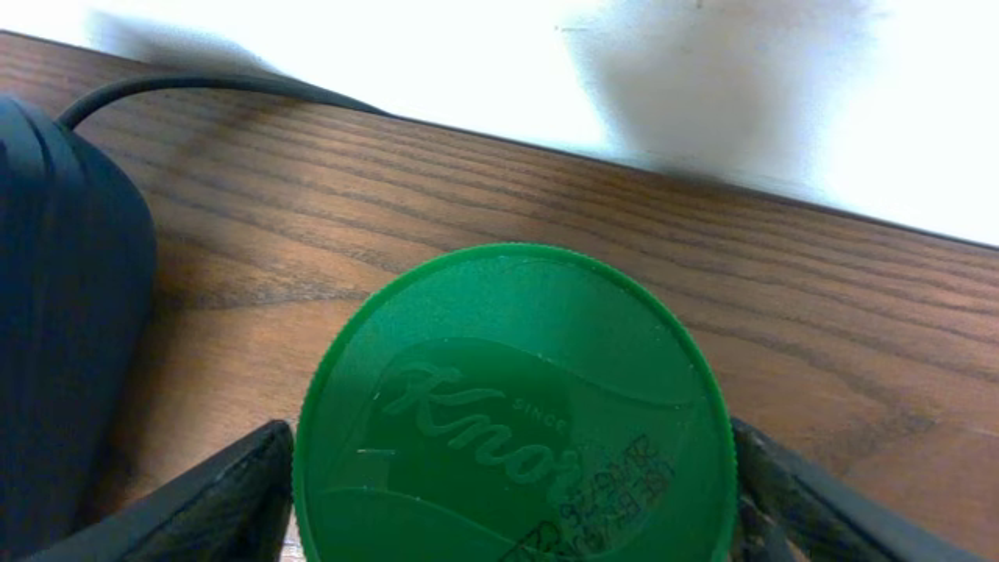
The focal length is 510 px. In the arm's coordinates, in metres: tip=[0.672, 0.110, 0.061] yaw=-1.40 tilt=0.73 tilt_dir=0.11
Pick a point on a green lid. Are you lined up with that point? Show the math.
Green lid: at (515, 389)
Where the gripper would land if lowered vertically: (493, 464)
Gap right in the image ≈ 0.003 m
Gap up in the image ≈ 0.012 m
Image right, in the arm's axes = (cos(yaw), sin(yaw)) = (cos(-1.40), sin(-1.40)) = (0.170, -0.985)
Image up, in the arm's axes = (-sin(yaw), cos(yaw)) = (0.985, 0.170)
Move = gap right × image right + gap up × image up = 0.003 × (0.170, -0.985) + 0.012 × (0.985, 0.170) = (0.012, -0.001) m
Target = tip + move = (0.672, 0.110) + (0.012, -0.001) = (0.684, 0.109) m
Distance to move = √(0.012² + (-0.001)²) = 0.012 m
Lined up (within 0.02 m)? 0.012 < 0.02, so yes
